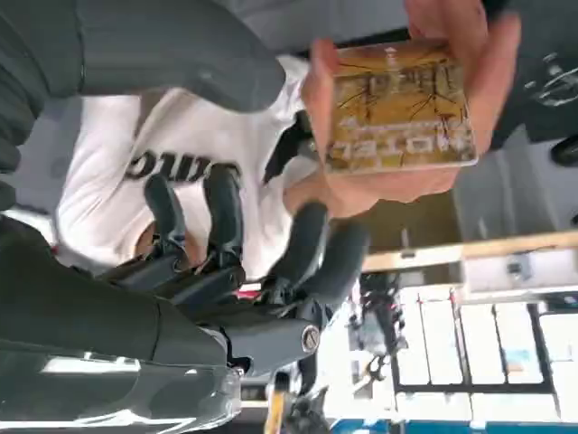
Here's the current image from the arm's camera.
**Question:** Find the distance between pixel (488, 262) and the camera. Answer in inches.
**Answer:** 99.8 in

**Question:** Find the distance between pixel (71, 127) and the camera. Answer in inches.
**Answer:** 60.4 in

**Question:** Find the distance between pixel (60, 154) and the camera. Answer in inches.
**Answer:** 60.1 in

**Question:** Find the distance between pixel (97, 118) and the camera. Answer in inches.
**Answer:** 26.3 in

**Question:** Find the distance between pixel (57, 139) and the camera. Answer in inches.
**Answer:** 59.9 in

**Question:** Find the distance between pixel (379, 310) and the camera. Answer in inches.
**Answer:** 166.9 in

